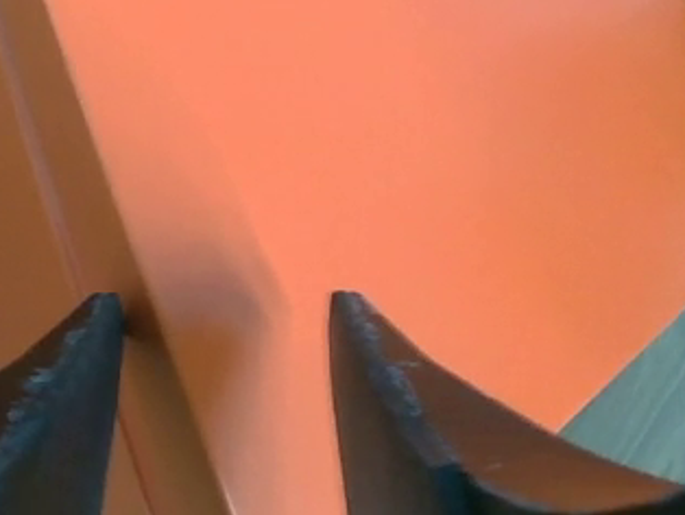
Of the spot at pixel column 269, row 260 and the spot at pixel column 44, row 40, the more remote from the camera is the spot at pixel column 269, row 260.
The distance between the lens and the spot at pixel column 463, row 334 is 20.1 cm.
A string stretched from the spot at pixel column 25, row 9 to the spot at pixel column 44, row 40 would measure 0.7 cm.
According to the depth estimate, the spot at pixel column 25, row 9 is 13.8 cm from the camera.
